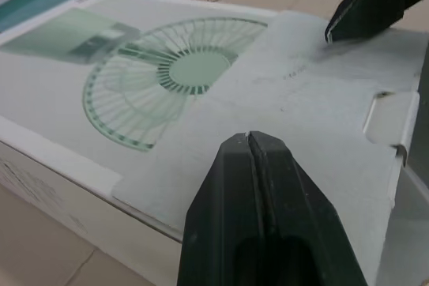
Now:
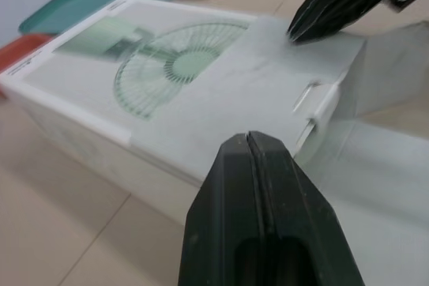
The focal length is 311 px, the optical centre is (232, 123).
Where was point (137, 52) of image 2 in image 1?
[117, 52]
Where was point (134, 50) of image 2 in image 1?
[113, 49]
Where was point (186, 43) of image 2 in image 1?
[185, 42]
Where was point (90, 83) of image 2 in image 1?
[46, 91]
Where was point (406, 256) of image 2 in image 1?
out of view
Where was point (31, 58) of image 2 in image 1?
out of view
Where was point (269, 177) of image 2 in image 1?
on the gripper
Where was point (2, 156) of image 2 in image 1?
out of view
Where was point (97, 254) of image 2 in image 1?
out of view
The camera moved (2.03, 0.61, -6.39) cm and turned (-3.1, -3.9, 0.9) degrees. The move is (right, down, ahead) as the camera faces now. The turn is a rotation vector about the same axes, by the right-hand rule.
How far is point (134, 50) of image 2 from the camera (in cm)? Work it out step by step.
In image 1: (113, 49)
Lens distortion: small
Without the rotation = (113, 49) rotated by (3.1, 3.9, -0.9) degrees = (134, 35)
Disparity in y = 35 - 50 = -15 px
Pixels from centre = 35 - 123 = -88 px
Depth = (focal length * move down - pixels from centre * move ahead) / disparity = (311 * 0.61 - (-88) * (-6.39)) / (-15) = (189.71 - 562.32) / (-15) = -372.61 / (-15) = 24.8 cm
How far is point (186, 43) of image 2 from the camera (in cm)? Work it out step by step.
In image 1: (185, 42)
Lens distortion: small
Without the rotation = (185, 42) rotated by (3.1, 3.9, -0.9) degrees = (205, 25)
Disparity in x = 205 - 186 = 19 px
Pixels from centre = 205 - 232 = -27 px
Depth = (focal length * move right - pixels from centre * move ahead) / disparity = (311 * 2.03 - (-27) * (-6.39)) / 19 = (631.33 - 172.53) / 19 = 458.8 / 19 = 24.1 cm
